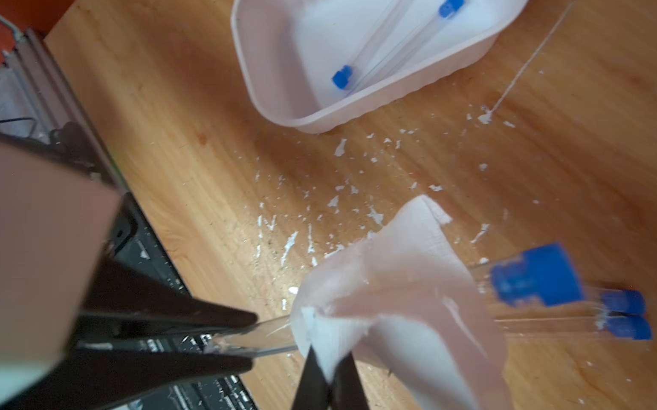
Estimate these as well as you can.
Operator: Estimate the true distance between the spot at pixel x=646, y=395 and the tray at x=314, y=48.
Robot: ~40.1cm
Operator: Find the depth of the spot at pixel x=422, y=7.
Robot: I'd say 28.5cm.
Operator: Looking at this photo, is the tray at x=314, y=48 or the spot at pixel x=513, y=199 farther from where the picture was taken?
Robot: I'd go with the tray at x=314, y=48.
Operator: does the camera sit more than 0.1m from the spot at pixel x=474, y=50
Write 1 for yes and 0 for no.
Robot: 1
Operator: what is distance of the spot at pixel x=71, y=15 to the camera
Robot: Its depth is about 44.6cm.
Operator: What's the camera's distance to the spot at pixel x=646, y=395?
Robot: It's roughly 22.0cm from the lens.
